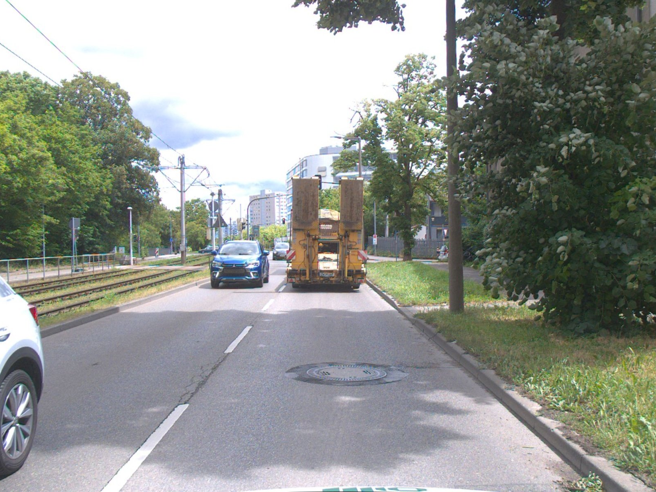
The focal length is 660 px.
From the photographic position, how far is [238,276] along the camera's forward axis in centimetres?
2284

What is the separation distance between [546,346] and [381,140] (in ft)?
129

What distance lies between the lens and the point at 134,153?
65.3 m

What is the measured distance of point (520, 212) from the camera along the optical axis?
10104mm

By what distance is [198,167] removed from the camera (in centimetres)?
4674

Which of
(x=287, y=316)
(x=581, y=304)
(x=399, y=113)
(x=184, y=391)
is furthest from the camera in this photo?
(x=399, y=113)

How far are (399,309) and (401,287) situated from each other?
110 inches

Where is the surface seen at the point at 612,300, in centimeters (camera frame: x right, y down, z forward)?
(396, 72, 915)

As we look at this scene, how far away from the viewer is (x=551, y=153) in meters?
9.05

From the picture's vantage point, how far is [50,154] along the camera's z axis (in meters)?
49.7

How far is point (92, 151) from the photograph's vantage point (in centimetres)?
5862

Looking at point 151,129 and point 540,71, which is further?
point 151,129

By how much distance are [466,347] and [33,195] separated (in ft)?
146

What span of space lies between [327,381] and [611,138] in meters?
5.27

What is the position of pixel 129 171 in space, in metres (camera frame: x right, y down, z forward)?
(-19.72, -7.04, 66.30)

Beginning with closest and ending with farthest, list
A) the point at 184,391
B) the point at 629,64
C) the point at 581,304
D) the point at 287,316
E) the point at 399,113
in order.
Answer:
the point at 184,391 < the point at 629,64 < the point at 581,304 < the point at 287,316 < the point at 399,113

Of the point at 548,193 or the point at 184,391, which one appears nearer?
the point at 184,391

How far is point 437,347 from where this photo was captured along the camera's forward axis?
9.83 m

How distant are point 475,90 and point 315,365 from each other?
4522 mm

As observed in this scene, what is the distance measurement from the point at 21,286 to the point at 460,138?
8.95 meters

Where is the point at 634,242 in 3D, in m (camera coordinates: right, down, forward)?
(3.95, -0.04, 8.46)

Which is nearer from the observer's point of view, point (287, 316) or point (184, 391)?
point (184, 391)

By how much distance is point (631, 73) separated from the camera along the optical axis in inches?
367
